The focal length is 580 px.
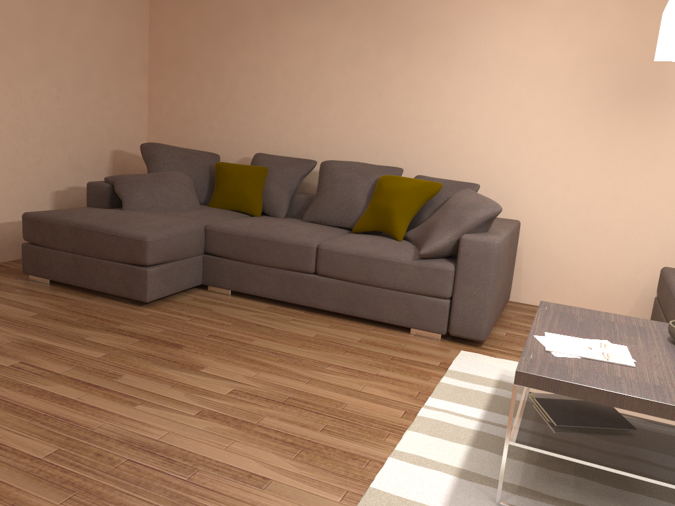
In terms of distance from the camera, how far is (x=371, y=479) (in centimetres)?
236

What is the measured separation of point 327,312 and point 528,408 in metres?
2.17

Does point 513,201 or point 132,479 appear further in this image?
point 513,201

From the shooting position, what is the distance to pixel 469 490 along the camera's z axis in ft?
7.65

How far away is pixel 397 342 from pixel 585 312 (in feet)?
4.35

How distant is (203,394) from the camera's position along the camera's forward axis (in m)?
2.98

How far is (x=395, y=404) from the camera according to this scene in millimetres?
3041

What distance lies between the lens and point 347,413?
2.90 metres

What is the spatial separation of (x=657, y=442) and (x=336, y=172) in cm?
336

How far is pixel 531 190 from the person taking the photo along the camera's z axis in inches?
197

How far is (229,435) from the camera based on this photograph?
260cm

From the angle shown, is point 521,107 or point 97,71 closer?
point 521,107

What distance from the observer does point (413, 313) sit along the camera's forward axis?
13.4 ft

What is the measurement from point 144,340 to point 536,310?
3206 mm

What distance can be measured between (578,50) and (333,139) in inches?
89.2

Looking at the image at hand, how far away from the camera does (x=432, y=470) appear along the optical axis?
2445 millimetres

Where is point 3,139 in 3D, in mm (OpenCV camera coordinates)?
(-2839, -967, 4970)

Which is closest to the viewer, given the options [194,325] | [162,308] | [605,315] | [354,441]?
[354,441]

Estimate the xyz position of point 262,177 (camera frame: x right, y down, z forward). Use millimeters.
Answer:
(-692, -698, 5403)

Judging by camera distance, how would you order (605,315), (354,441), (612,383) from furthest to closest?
(605,315), (354,441), (612,383)

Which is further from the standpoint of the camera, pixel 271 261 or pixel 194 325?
pixel 271 261

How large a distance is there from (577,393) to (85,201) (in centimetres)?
520

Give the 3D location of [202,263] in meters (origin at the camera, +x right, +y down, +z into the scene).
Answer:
(-1.09, 0.09, 4.73)
